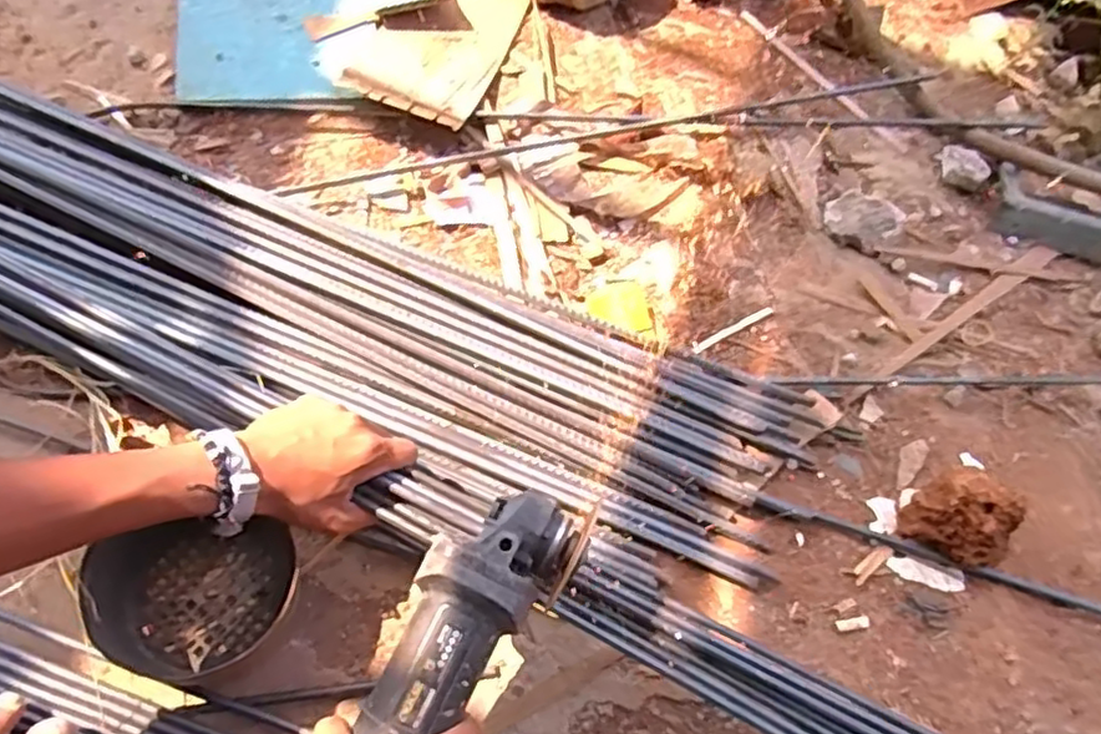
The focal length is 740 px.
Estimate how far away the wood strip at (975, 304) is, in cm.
72.8
